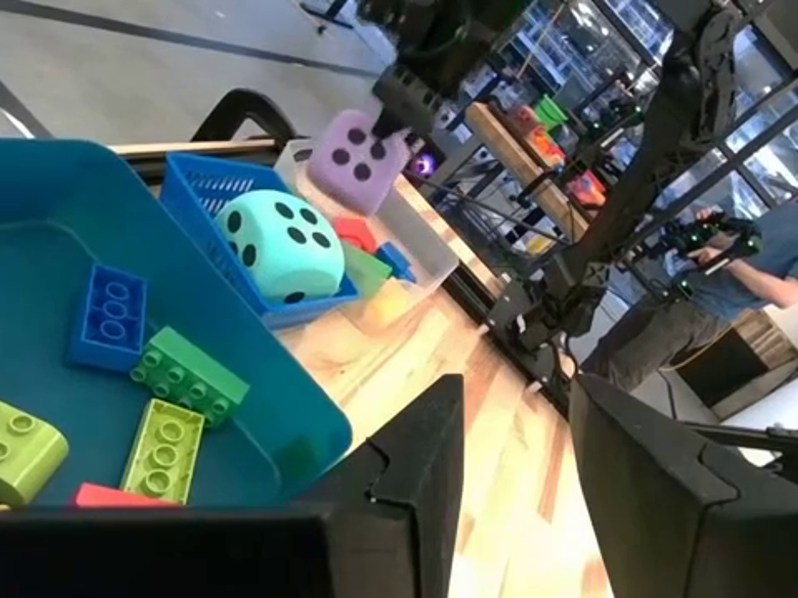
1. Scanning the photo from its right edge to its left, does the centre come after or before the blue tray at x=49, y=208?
before
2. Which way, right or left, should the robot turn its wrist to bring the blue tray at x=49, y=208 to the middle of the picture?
left
